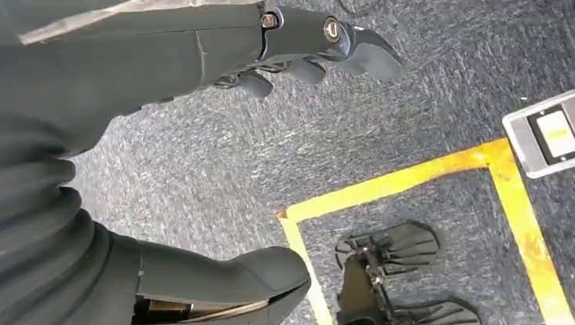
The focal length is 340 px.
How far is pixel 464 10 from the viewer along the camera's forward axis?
21.92 inches

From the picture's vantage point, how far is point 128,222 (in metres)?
1.27

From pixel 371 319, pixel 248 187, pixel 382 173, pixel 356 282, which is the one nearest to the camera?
pixel 371 319

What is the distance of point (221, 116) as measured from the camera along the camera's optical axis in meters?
0.92

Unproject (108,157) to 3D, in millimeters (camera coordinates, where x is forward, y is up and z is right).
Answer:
(1276, 19, -658)

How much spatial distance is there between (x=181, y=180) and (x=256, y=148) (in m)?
0.33

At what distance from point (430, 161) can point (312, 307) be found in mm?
486

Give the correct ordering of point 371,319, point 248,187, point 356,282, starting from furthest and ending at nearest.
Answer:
point 248,187 > point 356,282 > point 371,319

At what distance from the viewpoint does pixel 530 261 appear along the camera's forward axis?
1.873ft

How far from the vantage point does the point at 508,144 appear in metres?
0.56

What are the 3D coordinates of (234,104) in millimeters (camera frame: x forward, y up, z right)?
(889, 154, -137)

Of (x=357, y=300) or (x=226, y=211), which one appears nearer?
(x=357, y=300)

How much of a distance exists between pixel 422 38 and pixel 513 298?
0.51 m

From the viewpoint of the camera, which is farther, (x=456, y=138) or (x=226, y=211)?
(x=226, y=211)

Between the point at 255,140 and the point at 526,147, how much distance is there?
58.7 centimetres

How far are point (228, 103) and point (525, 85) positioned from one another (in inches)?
26.20

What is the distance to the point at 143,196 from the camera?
3.928 feet

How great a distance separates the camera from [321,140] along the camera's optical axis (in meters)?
0.76

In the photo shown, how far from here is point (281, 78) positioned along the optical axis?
2.597 ft

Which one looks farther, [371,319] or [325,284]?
[325,284]

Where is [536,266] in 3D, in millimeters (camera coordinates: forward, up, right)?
(568, -185, 440)

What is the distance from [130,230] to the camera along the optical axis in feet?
4.18

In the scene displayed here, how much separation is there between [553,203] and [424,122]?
0.25m
